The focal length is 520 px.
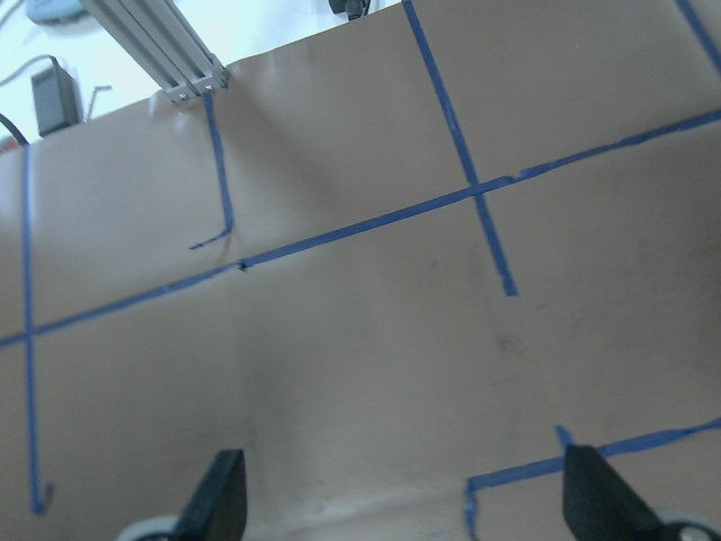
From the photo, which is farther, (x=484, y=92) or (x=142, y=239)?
(x=142, y=239)

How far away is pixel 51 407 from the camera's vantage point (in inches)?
20.70

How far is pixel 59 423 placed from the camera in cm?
51.9

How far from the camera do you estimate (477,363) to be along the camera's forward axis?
0.437 meters

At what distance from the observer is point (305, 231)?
510 millimetres

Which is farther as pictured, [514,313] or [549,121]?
[549,121]

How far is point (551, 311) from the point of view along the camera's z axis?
17.11 inches

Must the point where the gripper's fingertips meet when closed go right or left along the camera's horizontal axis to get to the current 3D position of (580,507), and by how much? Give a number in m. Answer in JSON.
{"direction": "right", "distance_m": 0.044}

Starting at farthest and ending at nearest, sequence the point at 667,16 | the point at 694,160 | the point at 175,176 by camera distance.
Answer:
the point at 175,176 → the point at 667,16 → the point at 694,160

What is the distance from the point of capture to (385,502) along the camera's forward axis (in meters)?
0.425

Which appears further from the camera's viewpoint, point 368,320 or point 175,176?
point 175,176

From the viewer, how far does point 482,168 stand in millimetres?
484

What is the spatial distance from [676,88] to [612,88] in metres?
0.053

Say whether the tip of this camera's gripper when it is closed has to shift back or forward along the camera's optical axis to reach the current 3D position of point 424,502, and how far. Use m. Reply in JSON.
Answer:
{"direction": "forward", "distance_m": 0.257}

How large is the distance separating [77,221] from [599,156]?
0.542 metres

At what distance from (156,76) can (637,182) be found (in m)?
0.477

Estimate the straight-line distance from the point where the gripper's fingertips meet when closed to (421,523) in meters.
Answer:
0.293

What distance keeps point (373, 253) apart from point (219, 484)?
371 millimetres

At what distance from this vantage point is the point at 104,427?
0.505 meters

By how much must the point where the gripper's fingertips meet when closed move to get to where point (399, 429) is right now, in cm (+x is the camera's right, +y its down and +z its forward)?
(1.9, 7.5, 27.8)

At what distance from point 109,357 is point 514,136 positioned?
44.8 centimetres

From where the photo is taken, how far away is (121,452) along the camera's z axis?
1.619ft

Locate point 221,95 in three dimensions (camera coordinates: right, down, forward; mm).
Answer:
(-156, -194, 579)

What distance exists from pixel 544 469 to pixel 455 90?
35.1 centimetres

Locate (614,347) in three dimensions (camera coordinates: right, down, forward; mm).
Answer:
(200, 61, 415)

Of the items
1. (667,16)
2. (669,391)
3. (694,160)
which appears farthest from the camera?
(667,16)

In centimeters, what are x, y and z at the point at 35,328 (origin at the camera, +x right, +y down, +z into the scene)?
(-34.9, 6.2, 55.7)
